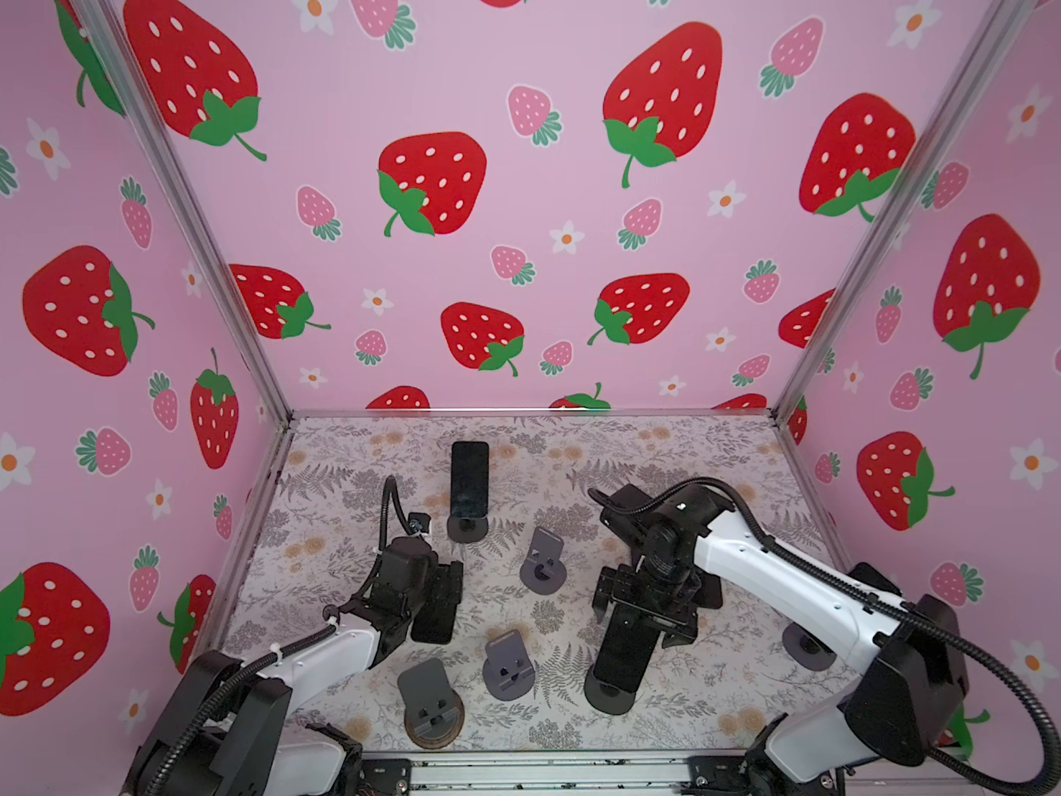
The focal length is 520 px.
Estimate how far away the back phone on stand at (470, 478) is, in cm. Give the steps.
Physical size ≈ 14.0 cm
Edge pixels: (470, 441), (470, 516)
Size in pixels = 516 - 441 = 75 px
Depth = focal length · physical size / size in pixels = 520 · 14.0 / 75 = 97.1 cm
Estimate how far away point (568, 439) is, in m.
1.188
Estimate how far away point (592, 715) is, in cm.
82.0
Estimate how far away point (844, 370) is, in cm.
105.9
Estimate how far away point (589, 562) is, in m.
0.991
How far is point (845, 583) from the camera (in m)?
0.469
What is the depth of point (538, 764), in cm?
78.3
